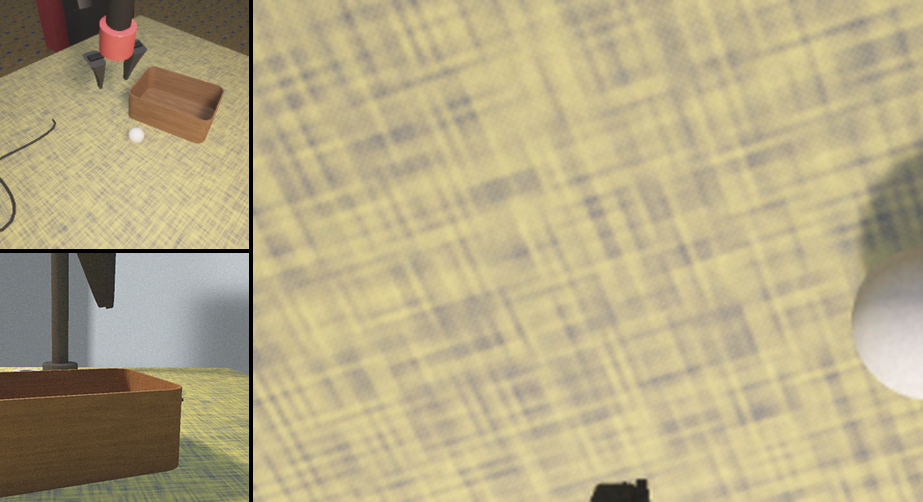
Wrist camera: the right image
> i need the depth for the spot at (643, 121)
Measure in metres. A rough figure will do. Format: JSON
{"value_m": 0.29}
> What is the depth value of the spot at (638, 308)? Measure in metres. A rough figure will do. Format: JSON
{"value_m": 0.31}
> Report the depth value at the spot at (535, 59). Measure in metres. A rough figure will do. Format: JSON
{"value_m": 0.28}
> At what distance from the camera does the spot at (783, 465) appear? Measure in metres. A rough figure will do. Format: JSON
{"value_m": 0.33}
